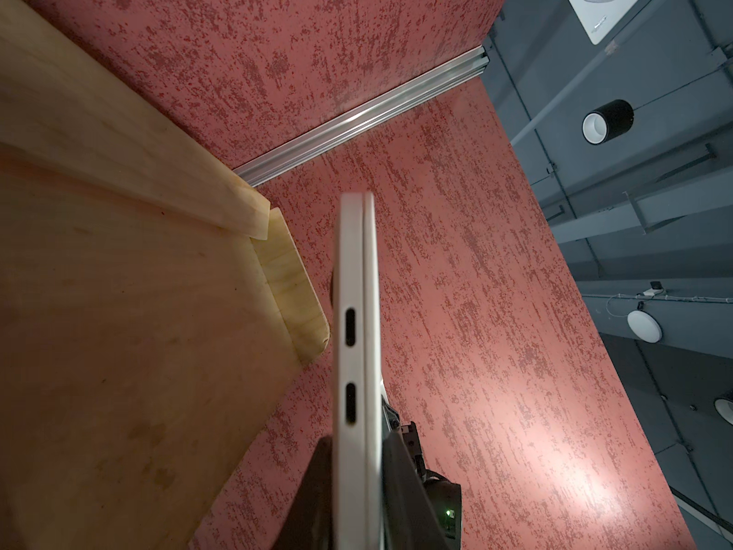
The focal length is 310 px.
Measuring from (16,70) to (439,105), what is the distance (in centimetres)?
63.4

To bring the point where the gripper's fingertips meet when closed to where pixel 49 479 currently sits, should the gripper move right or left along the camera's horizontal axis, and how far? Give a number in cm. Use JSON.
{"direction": "left", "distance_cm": 10.3}

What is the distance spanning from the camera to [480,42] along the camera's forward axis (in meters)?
0.583

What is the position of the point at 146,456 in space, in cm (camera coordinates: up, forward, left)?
(-7.7, 13.8, 10.0)

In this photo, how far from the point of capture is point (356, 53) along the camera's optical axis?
1.460ft

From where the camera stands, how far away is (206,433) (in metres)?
0.182

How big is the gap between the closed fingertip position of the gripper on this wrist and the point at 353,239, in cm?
6.1

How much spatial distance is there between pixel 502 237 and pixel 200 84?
55.4 cm

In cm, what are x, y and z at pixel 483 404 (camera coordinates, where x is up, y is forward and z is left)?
(-23.8, 61.0, -22.8)

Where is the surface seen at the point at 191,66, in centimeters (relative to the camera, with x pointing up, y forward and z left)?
(21.8, 33.8, 19.6)

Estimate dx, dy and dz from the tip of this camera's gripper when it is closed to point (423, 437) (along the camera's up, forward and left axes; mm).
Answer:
(-246, 512, -114)

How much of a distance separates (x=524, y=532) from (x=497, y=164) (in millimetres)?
676

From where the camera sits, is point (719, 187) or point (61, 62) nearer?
point (61, 62)

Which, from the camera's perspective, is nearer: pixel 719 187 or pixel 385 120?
pixel 385 120

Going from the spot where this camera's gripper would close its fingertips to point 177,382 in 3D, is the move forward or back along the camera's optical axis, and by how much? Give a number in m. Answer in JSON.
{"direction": "forward", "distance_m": 0.078}

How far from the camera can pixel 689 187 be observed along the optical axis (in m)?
1.746

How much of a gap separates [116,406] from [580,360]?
72.3 cm

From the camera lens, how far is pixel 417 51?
511mm

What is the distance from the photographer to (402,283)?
615 millimetres

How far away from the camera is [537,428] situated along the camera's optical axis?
0.610 metres

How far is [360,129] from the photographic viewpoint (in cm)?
61.3

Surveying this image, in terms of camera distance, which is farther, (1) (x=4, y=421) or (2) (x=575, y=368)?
(2) (x=575, y=368)

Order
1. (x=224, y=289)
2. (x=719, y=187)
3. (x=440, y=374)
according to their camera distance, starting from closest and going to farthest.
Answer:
1. (x=224, y=289)
2. (x=440, y=374)
3. (x=719, y=187)

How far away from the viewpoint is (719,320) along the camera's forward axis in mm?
1912

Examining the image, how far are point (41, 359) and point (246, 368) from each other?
16.0cm

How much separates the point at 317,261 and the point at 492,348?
1.249 ft

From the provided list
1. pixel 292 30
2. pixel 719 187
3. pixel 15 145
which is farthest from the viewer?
pixel 719 187
